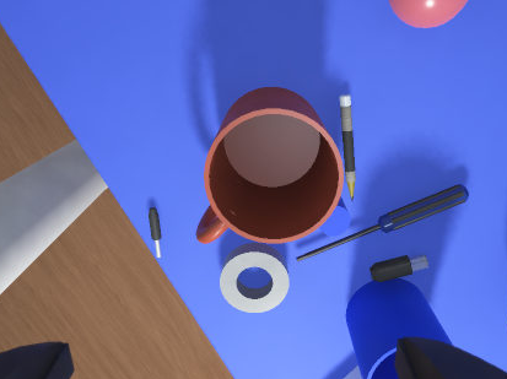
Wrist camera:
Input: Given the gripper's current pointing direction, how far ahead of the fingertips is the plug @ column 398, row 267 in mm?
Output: 265 millimetres
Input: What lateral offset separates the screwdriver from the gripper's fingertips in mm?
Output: Right: 121 millimetres
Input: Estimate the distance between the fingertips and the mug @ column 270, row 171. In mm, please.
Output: 279 millimetres
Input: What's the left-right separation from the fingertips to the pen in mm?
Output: Right: 71 millimetres
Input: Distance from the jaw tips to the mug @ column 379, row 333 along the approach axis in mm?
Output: 203 millimetres
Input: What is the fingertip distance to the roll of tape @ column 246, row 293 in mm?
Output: 302 millimetres
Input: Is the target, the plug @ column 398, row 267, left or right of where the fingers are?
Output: Right
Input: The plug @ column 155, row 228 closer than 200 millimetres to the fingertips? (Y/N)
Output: N
